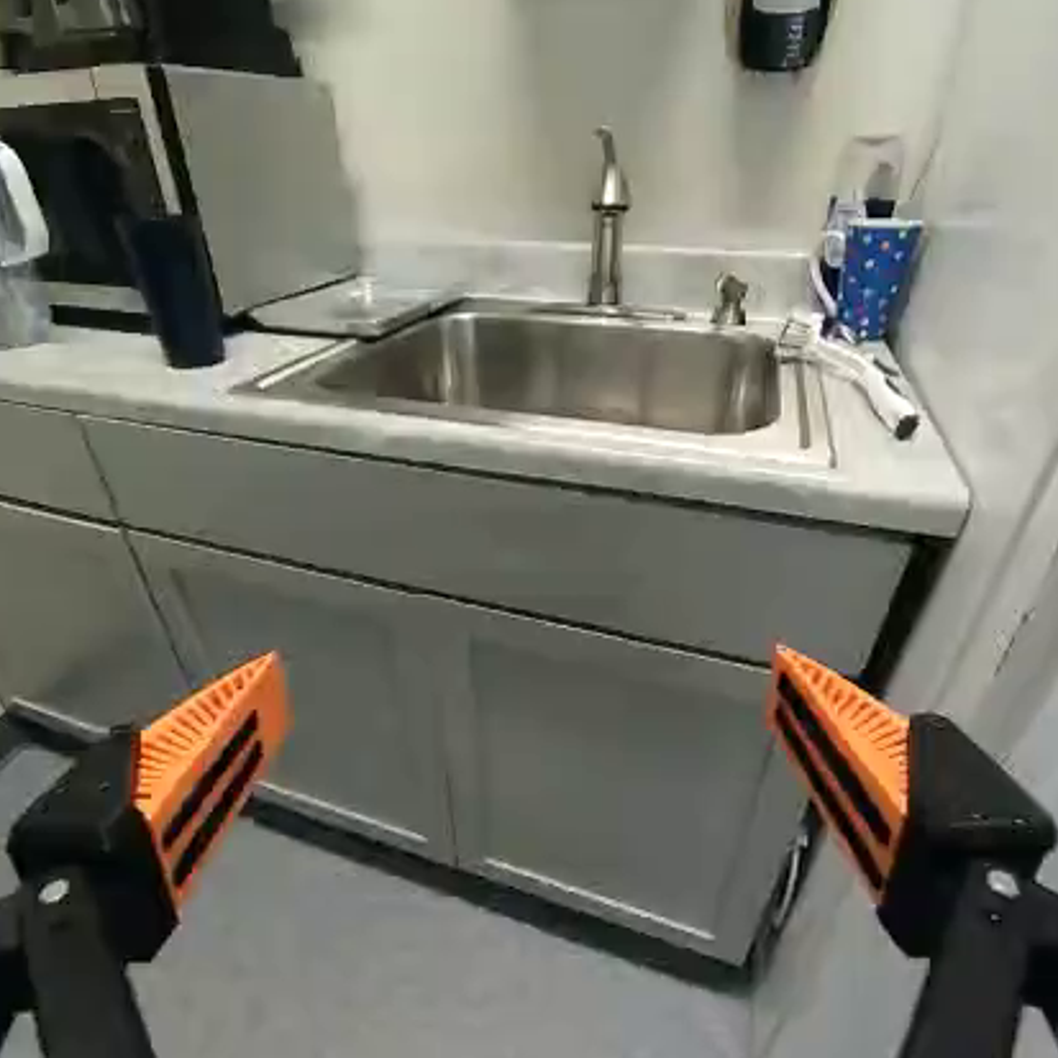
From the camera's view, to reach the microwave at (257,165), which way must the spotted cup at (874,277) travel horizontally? Left.
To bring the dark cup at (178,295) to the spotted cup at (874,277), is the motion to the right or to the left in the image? Right.
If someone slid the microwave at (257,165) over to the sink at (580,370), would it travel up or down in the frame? Down.
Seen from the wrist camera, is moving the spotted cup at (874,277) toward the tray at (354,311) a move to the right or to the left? Left.
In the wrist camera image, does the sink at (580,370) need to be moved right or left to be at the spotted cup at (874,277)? Right.
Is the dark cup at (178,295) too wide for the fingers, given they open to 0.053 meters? Yes.
